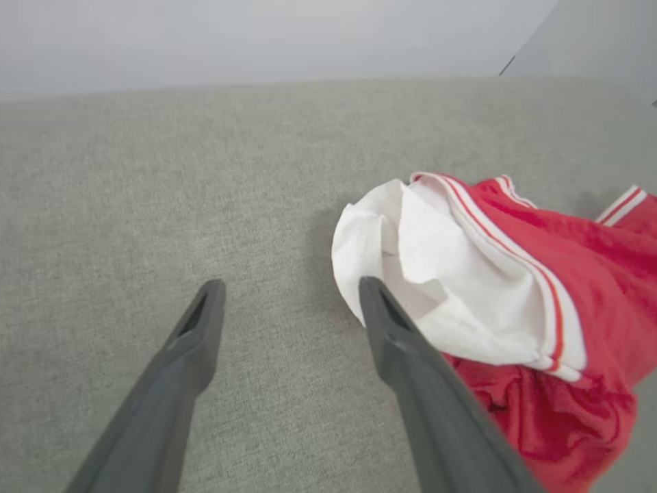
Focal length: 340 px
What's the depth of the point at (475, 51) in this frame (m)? roughly 0.544 m
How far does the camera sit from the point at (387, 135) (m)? roughly 0.311 m
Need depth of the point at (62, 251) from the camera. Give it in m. roughly 0.188 m
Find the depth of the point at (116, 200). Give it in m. roughly 0.212 m
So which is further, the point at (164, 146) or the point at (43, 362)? the point at (164, 146)
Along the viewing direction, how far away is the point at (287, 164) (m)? roughly 0.263 m
